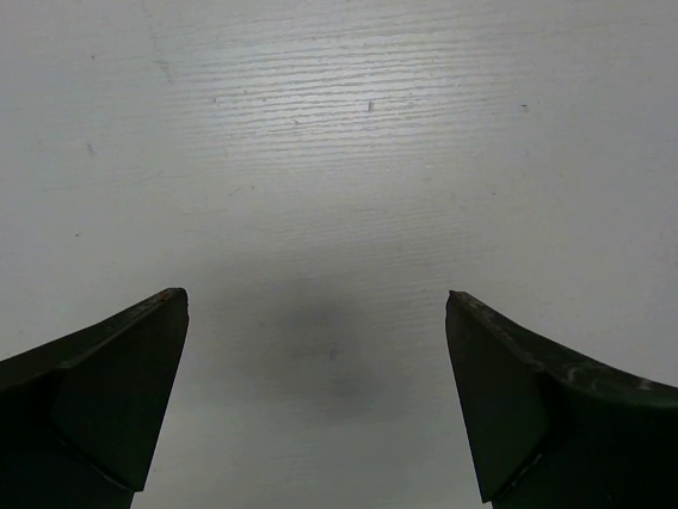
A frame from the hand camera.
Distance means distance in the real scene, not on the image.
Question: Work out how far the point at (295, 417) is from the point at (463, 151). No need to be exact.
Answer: 197 mm

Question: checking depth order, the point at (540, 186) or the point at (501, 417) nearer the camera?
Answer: the point at (501, 417)

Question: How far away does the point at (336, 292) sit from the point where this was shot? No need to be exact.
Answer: 290 mm

